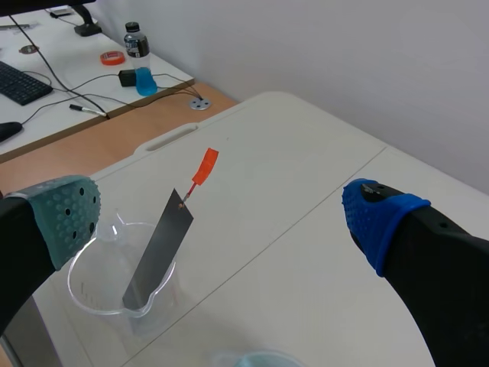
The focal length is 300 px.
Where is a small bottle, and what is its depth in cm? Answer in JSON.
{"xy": [134, 40], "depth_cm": 87.3}
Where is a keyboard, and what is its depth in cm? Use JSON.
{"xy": [19, 87], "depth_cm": 99.5}
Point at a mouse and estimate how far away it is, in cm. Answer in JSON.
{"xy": [9, 129], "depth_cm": 83.5}
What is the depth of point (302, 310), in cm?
32.8
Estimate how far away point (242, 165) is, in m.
0.482
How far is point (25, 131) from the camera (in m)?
0.855
